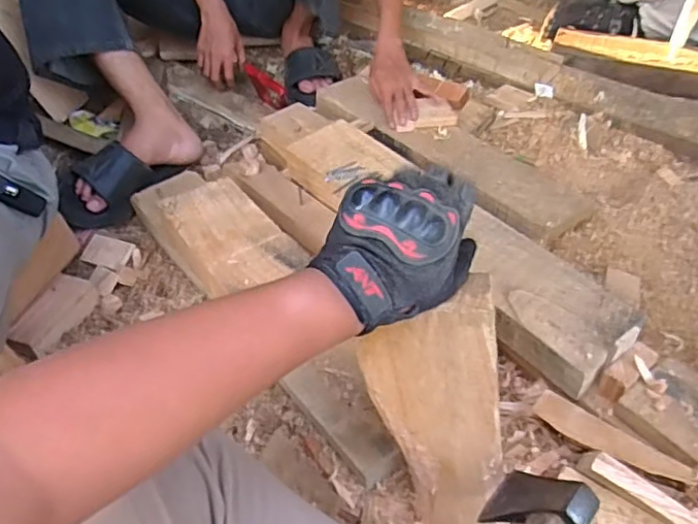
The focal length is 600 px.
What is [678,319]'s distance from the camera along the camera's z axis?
817 millimetres

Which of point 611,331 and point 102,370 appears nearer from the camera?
point 102,370

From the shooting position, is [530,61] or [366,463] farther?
[530,61]

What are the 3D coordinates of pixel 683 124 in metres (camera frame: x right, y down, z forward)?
(0.620, -0.255, 1.103)

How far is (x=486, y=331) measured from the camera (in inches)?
18.88

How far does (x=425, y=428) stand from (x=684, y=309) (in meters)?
0.505

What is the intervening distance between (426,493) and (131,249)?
61.1 cm

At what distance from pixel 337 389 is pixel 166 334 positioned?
375 mm

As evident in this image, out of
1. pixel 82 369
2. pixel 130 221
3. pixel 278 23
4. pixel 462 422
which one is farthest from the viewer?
pixel 278 23

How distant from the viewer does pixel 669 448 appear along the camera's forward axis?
0.609 meters

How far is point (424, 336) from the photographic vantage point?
0.497 meters

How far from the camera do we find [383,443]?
2.168 feet

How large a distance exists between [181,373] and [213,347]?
25 millimetres

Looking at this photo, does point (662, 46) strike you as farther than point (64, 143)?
Yes

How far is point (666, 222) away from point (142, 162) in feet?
2.868

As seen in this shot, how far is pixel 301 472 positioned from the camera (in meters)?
0.651

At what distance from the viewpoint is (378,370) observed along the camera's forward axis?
1.737ft

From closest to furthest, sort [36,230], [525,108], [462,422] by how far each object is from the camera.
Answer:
1. [462,422]
2. [36,230]
3. [525,108]

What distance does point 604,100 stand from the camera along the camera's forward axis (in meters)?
1.174

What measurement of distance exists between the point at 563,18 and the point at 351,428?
3.731 ft

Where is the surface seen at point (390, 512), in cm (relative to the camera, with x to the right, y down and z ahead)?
(4.3, 26.2, 62.9)

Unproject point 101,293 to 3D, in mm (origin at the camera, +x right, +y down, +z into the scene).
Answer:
(-368, 47, 903)

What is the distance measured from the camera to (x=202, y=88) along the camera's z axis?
131.5 centimetres
